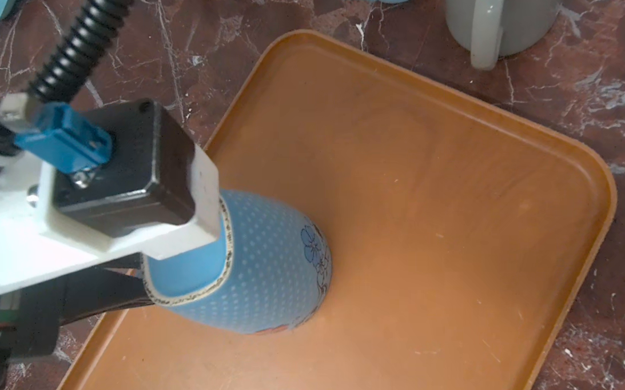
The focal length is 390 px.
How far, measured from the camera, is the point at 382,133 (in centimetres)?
28.1

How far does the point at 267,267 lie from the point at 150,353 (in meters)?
0.161

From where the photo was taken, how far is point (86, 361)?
311 mm

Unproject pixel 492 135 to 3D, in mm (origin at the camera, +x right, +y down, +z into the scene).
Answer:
(122, -38, 254)

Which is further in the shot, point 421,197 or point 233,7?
point 233,7

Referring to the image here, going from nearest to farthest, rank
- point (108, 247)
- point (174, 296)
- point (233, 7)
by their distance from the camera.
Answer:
point (108, 247), point (174, 296), point (233, 7)

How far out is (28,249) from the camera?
0.446 ft

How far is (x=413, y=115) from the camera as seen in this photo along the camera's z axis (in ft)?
0.908

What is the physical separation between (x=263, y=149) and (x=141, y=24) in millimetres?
202

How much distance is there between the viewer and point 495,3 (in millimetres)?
180

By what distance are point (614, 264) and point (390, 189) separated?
0.461 feet

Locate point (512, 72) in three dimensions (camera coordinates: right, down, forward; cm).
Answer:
(14.2, -8.1, 26.3)

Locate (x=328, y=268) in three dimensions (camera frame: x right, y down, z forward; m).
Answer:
(0.012, 0.047, 0.259)

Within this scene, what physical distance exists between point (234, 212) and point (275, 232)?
0.089ft

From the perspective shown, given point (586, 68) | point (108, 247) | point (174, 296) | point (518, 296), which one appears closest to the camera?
point (108, 247)

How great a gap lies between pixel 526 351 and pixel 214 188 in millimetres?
196

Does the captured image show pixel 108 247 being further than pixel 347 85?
No

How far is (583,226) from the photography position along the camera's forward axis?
22.1cm

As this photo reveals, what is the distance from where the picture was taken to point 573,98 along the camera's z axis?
0.804 feet

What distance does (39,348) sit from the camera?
148mm

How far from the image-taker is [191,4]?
1.262 ft

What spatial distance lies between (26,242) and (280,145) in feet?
0.627

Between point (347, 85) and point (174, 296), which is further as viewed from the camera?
point (347, 85)
